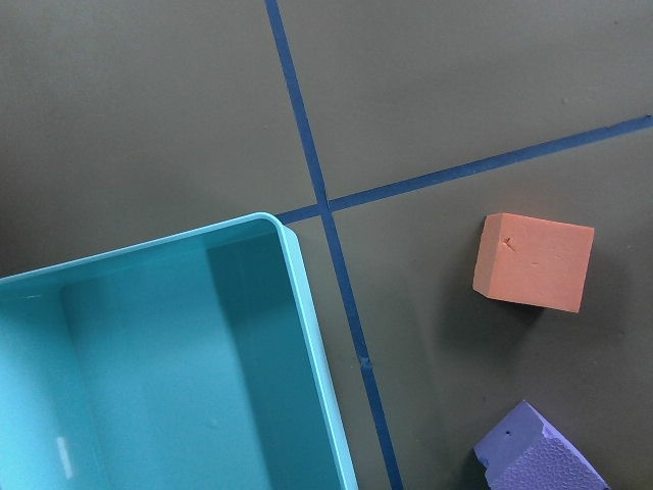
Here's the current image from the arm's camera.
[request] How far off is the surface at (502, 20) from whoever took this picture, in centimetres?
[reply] The camera is 37.9 cm from the surface at (502, 20).
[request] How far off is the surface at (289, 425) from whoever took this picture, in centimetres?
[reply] The camera is 40.8 cm from the surface at (289, 425).
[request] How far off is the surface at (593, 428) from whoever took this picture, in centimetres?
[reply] The camera is 38.7 cm from the surface at (593, 428).
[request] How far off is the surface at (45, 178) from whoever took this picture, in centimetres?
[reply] The camera is 42.1 cm from the surface at (45, 178).
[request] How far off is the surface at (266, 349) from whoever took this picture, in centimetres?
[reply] The camera is 40.7 cm from the surface at (266, 349).
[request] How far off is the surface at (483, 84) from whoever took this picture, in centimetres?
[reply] The camera is 38.3 cm from the surface at (483, 84).
